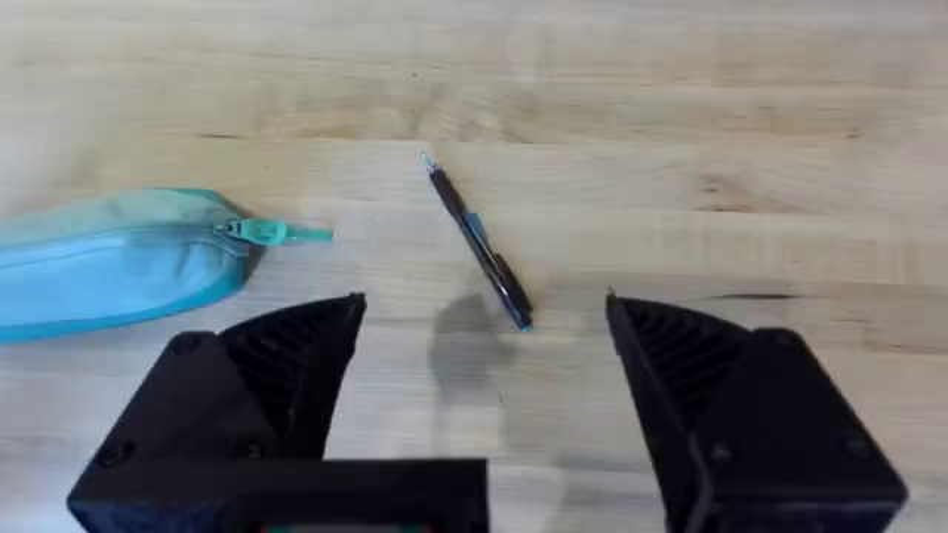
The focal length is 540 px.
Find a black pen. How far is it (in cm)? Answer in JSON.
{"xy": [495, 267], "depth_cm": 37.9}
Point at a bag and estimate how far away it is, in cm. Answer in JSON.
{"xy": [126, 258], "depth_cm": 31.7}
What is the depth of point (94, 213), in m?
0.32
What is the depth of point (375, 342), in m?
0.39
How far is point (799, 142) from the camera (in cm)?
38.0
